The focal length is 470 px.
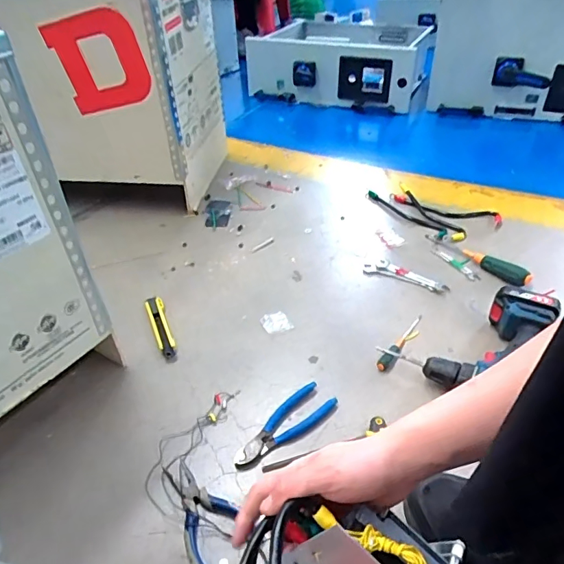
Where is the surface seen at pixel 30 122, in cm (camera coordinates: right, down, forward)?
(-26.8, -16.9, 51.0)

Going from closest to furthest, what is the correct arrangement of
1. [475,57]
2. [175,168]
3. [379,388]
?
1. [379,388]
2. [175,168]
3. [475,57]

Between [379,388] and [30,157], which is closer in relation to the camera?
[30,157]

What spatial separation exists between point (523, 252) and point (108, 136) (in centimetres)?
87.6

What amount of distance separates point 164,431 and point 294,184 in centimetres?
74.4

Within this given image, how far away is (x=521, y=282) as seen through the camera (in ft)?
2.744

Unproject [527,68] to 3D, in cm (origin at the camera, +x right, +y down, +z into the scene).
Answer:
(68.3, -59.0, 135.2)

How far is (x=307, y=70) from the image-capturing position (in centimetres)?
153.1

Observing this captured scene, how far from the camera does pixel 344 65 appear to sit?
1.519 metres

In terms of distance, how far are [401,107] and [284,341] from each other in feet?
3.549

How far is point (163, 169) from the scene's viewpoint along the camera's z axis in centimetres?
102.9

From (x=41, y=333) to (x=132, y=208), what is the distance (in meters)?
0.561

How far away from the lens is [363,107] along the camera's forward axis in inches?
62.35

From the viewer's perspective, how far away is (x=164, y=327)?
0.790 meters

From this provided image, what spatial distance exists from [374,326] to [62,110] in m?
0.771

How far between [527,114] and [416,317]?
0.999 metres

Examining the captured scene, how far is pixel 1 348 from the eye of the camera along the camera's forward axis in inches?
21.58

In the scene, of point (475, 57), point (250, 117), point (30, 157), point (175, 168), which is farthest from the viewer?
point (250, 117)

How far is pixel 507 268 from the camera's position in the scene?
34.17 inches

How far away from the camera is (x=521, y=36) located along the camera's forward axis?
4.328ft

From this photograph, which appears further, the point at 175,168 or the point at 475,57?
the point at 475,57

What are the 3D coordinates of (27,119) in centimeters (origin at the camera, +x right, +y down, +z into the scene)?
(-26.8, -16.9, 50.2)
